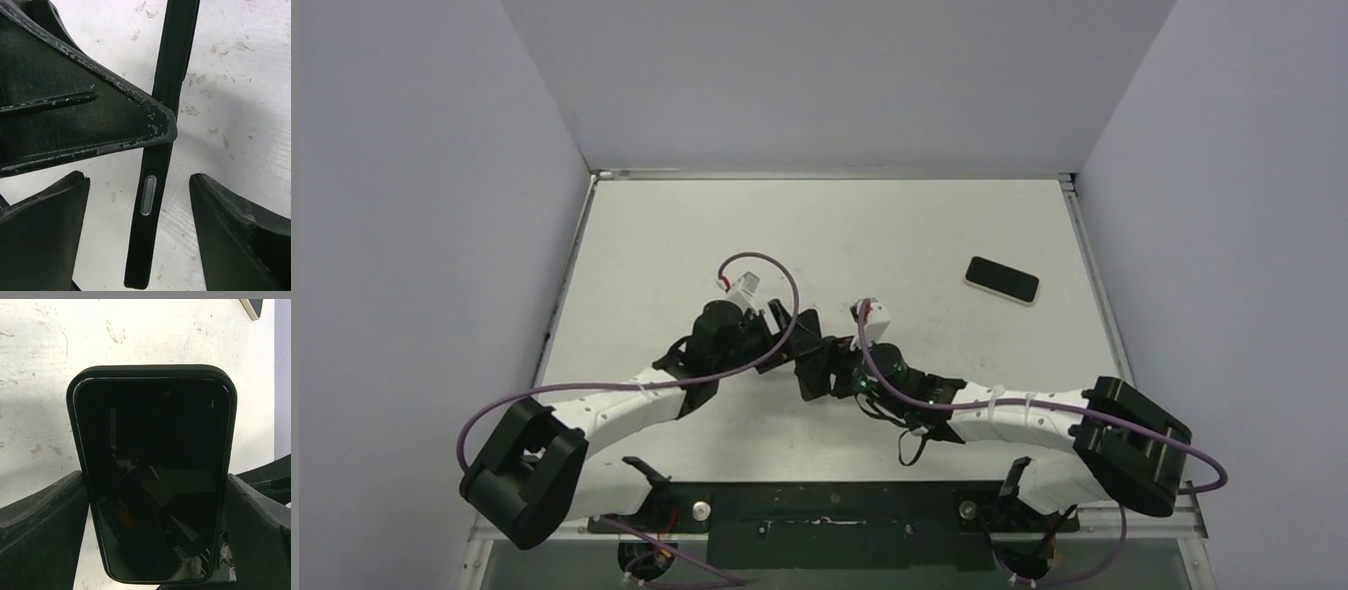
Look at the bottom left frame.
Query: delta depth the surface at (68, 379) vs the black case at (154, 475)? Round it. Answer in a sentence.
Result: The surface at (68, 379) is farther by 9 cm.
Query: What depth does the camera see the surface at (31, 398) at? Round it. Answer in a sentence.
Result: That's 20 cm.
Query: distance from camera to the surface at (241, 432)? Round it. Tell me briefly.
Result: 50 cm from the camera.
